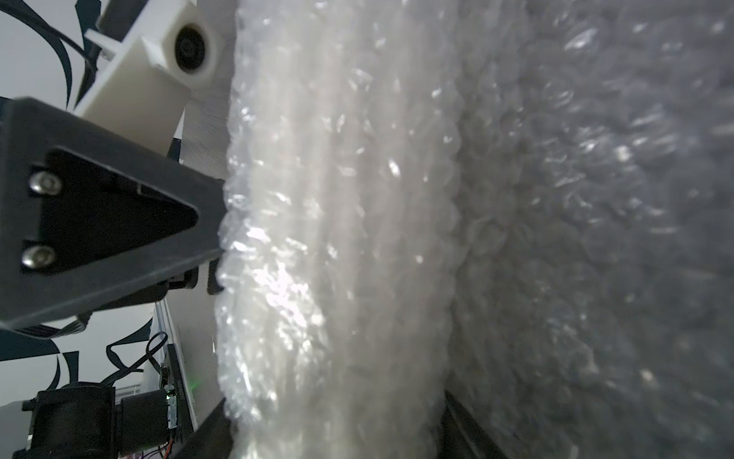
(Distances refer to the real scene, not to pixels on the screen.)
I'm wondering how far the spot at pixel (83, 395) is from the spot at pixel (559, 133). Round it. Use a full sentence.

A string stretched from the spot at pixel (559, 133) to the spot at pixel (83, 395) would measure 48 centimetres.

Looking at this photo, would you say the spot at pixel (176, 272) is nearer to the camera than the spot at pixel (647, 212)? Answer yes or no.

no

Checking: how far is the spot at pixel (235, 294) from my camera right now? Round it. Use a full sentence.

From the lens, the spot at pixel (235, 294) is about 7 centimetres away.

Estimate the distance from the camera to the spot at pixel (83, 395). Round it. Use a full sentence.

The camera is separated from the spot at pixel (83, 395) by 32 centimetres.

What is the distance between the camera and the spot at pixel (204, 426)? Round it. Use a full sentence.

The spot at pixel (204, 426) is at a depth of 7 centimetres.

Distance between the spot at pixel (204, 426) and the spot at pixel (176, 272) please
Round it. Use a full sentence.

Taking depth into account, the spot at pixel (204, 426) and the spot at pixel (176, 272) are 4 centimetres apart.

